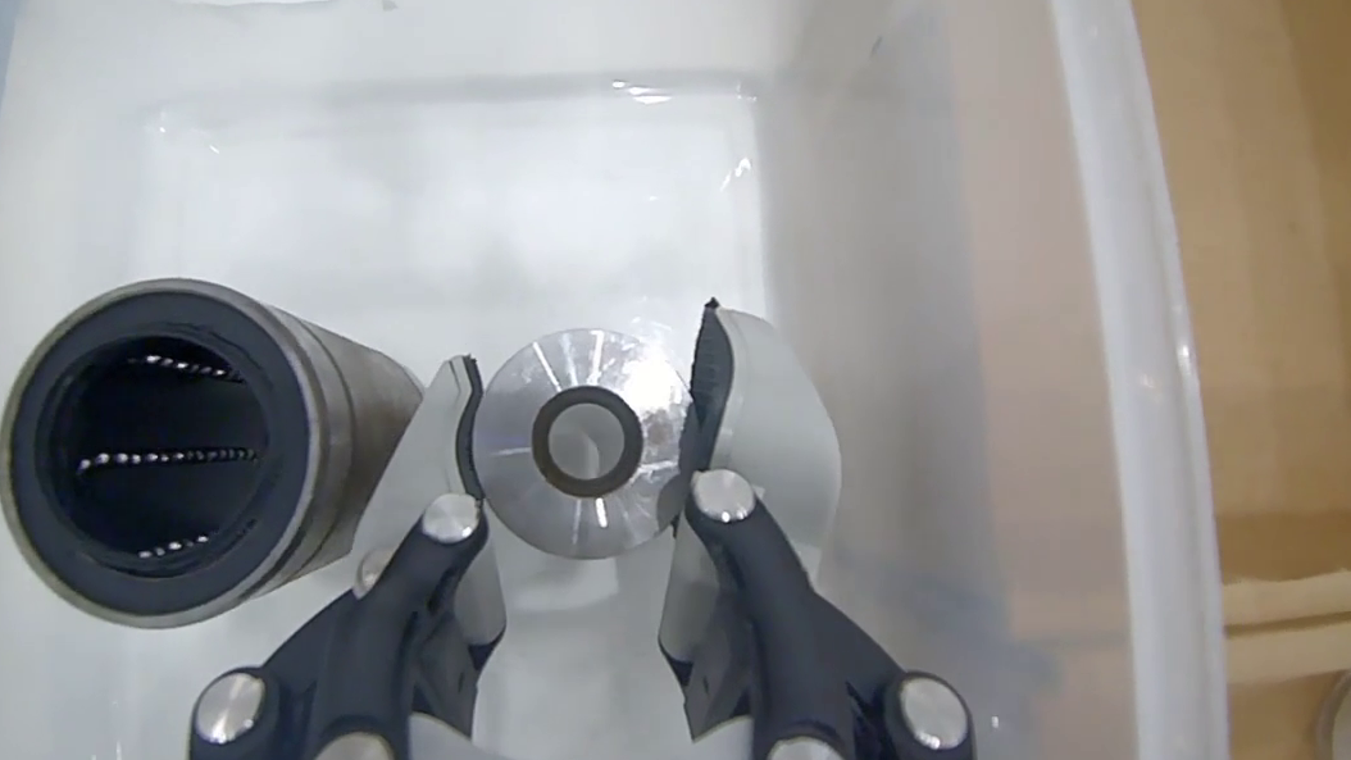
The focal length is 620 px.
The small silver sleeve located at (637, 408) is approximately 3.6 cm in width.
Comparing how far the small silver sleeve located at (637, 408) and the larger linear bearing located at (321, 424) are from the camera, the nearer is the larger linear bearing.
